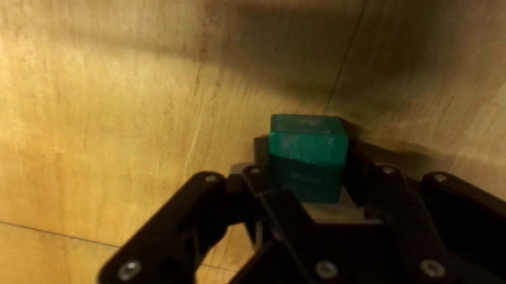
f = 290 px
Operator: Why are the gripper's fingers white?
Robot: They're black, not white.
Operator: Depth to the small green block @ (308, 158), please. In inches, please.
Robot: 5.5 inches.
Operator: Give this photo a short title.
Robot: Robot gripper at work over wood
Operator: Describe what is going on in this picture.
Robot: A black gripper with visible screws reaches in from the bottom of the view, with its fingers around a green block. The block is over a light wooden surface with visible grain and dark seams. Shadows fall across the upper and right parts of the wood.
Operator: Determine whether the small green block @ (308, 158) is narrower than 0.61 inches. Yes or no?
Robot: No.
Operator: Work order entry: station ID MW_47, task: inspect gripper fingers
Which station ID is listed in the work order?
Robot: The station ID listed is MW_47.
